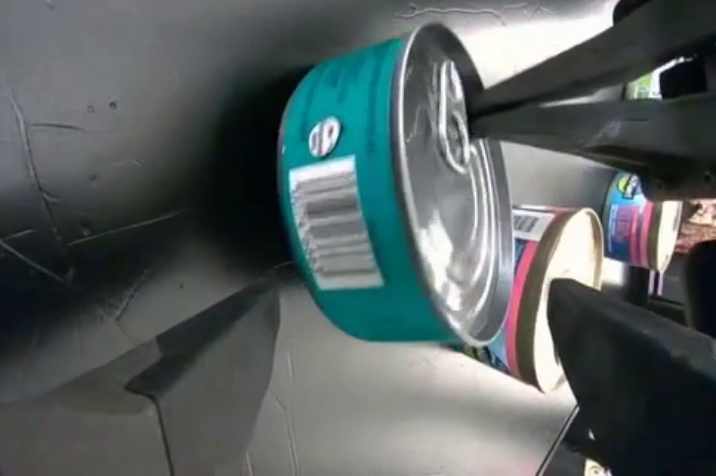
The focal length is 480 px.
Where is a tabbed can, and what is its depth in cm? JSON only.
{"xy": [556, 232], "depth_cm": 19.5}
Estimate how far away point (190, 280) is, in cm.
12.3
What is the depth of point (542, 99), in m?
0.154
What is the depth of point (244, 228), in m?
0.133
